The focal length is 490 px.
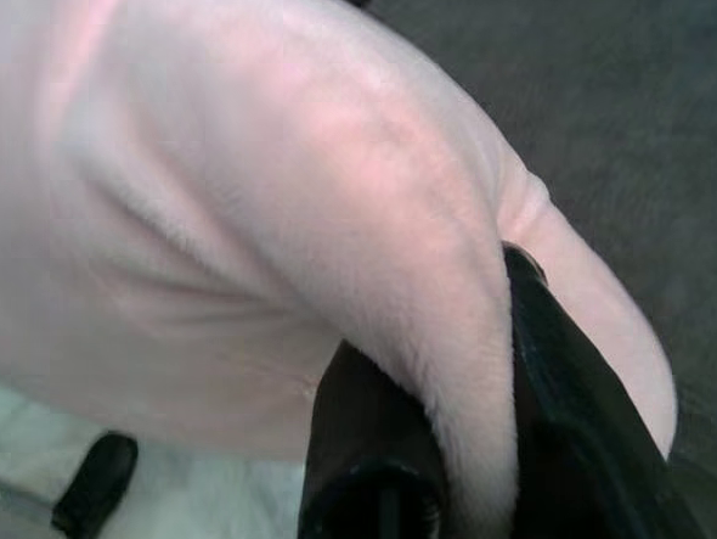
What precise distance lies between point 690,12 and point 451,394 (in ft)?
1.237

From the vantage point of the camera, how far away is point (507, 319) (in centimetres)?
6.1

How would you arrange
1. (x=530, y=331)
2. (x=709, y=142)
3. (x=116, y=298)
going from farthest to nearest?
(x=709, y=142), (x=116, y=298), (x=530, y=331)

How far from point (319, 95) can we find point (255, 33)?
0.043 feet

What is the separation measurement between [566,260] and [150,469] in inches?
27.94

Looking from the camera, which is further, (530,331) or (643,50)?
(643,50)

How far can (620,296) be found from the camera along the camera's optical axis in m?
0.116

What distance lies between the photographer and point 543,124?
31.3cm

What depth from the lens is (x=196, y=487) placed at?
2.168ft

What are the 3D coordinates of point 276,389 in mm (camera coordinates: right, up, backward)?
(-19, -28, -114)

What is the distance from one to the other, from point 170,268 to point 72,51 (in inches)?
1.70

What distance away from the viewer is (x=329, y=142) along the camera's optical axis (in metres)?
0.058

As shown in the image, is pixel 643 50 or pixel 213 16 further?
pixel 643 50

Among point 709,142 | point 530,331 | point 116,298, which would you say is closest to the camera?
point 530,331

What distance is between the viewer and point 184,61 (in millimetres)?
71

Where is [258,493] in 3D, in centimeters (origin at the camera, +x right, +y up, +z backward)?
(-13.4, -29.8, -65.4)

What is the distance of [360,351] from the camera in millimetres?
61

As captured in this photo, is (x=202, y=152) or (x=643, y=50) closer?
(x=202, y=152)

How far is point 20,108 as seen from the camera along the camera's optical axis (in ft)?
0.323

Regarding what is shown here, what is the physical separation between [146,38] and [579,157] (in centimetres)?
28.9

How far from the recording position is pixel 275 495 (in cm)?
65.2

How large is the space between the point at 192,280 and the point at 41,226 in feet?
0.130

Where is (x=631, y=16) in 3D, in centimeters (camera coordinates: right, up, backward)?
(17.9, 16.6, -31.9)
